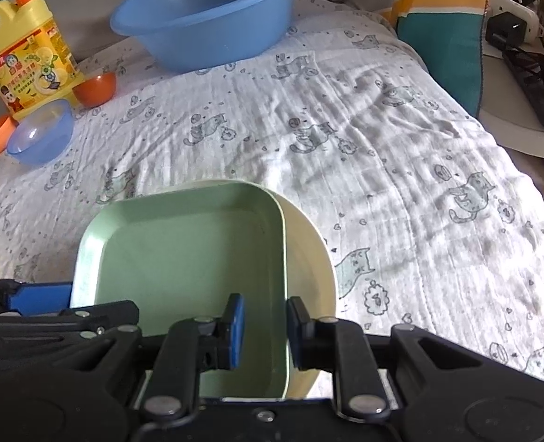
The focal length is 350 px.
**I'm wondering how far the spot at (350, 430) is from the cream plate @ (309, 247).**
13.7cm

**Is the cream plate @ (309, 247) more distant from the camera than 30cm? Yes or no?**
no

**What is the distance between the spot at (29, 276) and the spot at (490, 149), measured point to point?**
41.6cm

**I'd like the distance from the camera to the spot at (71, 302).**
18.0cm

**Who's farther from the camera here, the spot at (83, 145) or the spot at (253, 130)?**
the spot at (83, 145)

